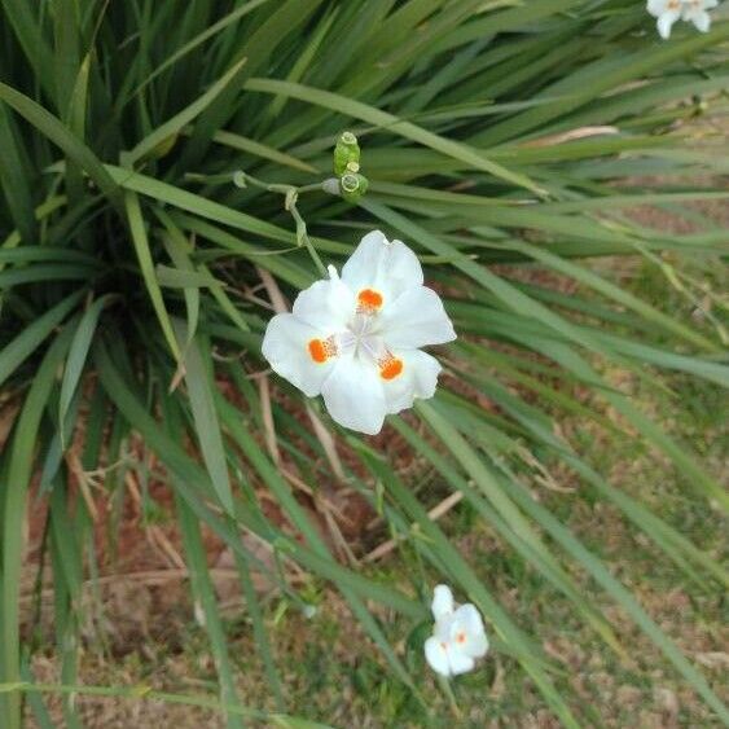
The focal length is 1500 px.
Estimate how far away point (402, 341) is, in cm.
46.5
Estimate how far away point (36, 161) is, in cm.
61.7
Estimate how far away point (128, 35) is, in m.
0.623
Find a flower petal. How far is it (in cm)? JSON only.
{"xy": [294, 354], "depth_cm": 45.9}
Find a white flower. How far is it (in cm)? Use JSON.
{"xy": [361, 337], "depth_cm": 46.5}
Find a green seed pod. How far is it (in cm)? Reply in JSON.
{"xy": [346, 153], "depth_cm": 46.4}
